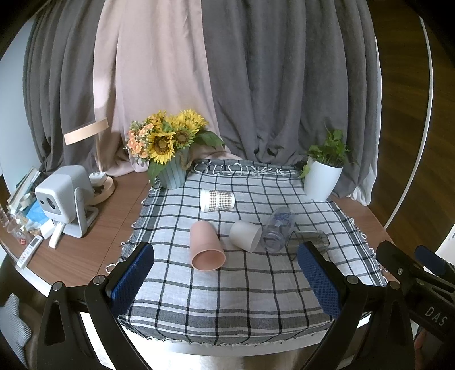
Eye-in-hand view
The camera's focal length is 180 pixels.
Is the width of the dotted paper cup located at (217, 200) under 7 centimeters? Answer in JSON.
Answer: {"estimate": true}
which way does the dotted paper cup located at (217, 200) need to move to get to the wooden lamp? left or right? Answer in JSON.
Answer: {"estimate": "left"}
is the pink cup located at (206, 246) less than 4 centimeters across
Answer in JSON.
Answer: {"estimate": false}
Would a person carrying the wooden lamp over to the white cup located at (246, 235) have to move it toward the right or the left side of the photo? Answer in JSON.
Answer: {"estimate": "right"}
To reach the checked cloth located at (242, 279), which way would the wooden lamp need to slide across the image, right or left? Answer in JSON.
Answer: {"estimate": "right"}
